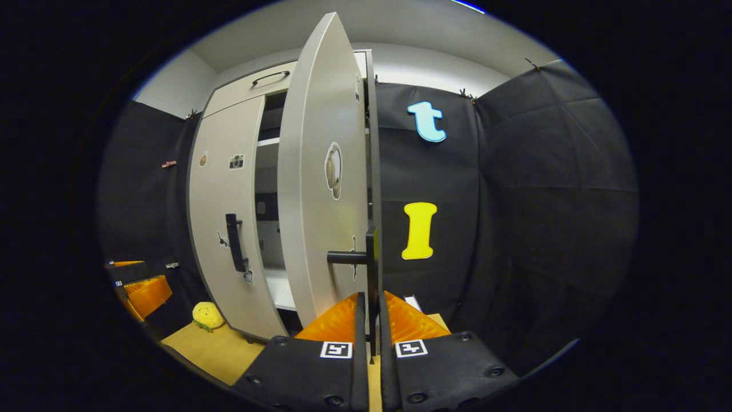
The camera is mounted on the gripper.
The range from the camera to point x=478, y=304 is 602 mm.
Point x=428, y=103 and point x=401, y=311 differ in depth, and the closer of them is point x=401, y=311.
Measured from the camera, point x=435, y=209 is 560 mm away.
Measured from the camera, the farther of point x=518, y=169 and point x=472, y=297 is point x=472, y=297.
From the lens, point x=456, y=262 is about 587 mm away.
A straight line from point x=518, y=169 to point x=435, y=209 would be 383 mm long.
